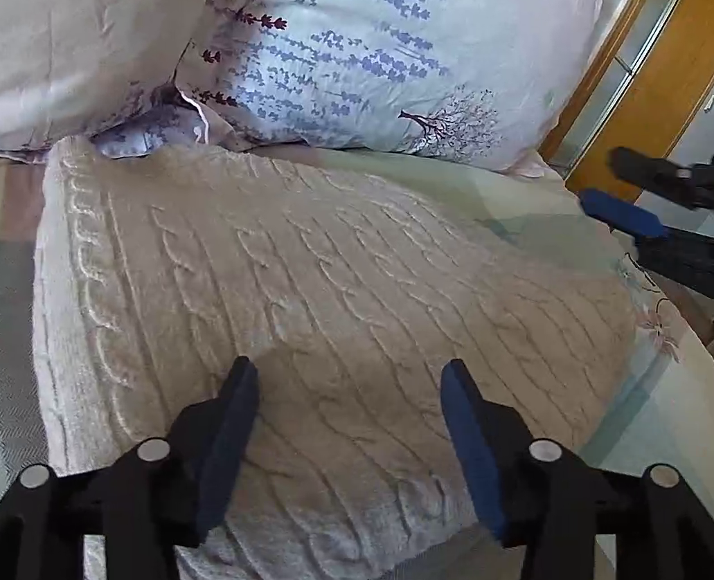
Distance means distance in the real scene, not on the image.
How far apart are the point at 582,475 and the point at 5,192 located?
0.248 metres

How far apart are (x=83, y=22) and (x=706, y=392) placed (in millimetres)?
597

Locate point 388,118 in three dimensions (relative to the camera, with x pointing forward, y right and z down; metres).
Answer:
(0.320, 0.026, -0.137)

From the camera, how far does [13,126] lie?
0.511 feet

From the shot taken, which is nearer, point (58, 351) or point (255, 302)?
point (58, 351)

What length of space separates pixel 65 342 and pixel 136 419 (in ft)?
0.099

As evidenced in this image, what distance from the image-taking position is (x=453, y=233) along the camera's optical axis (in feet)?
0.680

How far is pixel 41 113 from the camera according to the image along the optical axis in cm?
16.2

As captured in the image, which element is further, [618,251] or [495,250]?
[618,251]

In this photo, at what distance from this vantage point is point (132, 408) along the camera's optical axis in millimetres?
84

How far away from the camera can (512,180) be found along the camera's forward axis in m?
0.428

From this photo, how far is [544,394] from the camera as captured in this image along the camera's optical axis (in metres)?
0.152

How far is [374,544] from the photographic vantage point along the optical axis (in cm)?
9.0

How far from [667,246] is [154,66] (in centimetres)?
31.3

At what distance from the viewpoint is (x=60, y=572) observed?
1.79 inches

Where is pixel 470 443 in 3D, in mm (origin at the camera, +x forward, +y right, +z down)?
(87, 25, 34)

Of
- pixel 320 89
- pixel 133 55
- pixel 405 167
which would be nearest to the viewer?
pixel 133 55

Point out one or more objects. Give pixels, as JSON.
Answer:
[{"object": "cream cable-knit garment", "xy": [326, 313]}, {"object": "wooden cabinet", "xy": [700, 23]}]
